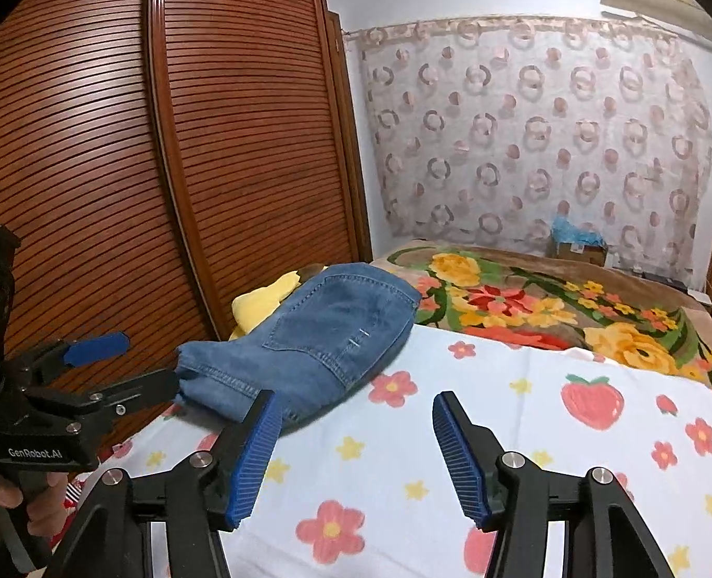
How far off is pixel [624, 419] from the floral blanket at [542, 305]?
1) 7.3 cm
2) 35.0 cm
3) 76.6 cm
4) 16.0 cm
3
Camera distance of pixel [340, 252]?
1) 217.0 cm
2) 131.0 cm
2
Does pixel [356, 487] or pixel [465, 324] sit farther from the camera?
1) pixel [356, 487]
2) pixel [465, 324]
2
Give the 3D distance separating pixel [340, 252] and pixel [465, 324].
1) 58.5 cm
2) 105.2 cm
1
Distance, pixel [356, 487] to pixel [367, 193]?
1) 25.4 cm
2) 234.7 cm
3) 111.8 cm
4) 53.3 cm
2
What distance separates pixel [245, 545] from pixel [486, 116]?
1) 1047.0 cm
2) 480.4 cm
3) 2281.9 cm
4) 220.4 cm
4
